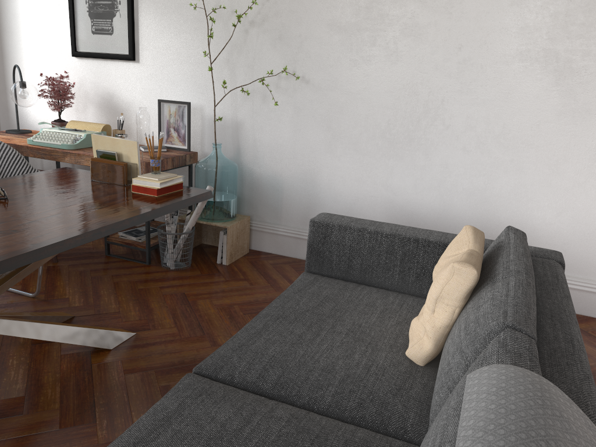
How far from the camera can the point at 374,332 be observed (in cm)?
211

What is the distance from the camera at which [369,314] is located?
226 cm

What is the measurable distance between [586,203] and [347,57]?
70.9 inches

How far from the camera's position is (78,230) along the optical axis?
1.95 m

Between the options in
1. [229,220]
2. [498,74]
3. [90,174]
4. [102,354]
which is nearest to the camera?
[102,354]

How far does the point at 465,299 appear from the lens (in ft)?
5.85

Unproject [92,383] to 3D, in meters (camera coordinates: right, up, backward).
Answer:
(-0.91, -0.66, -2.29)

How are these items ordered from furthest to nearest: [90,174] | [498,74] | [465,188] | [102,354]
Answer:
[465,188], [498,74], [90,174], [102,354]

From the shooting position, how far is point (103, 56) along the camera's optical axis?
4.22 m

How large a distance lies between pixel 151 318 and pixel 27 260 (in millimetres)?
1287

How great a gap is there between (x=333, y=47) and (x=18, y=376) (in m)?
2.72

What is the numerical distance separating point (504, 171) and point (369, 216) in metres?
0.95

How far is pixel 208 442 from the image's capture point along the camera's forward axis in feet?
4.62

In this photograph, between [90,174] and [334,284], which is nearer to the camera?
[334,284]

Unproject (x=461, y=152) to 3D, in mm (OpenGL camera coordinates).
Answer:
(1076, 540, -3400)

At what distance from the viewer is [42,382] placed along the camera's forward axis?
2273 mm

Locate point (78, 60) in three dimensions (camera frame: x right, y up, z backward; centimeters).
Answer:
(-185, 147, -436)

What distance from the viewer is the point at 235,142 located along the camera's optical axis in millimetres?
4006

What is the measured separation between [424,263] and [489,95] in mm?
1368

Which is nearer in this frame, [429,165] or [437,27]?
[437,27]

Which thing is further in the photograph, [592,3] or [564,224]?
[564,224]

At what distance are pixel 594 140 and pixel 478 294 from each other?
1.95 meters

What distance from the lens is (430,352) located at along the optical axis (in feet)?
6.09
